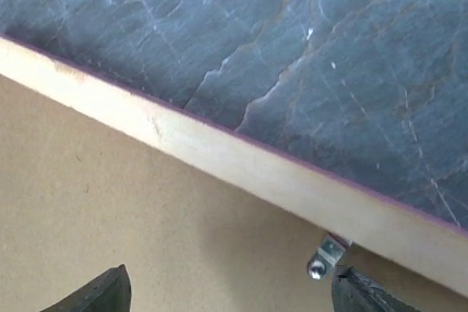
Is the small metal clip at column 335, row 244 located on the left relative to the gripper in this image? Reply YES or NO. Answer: NO
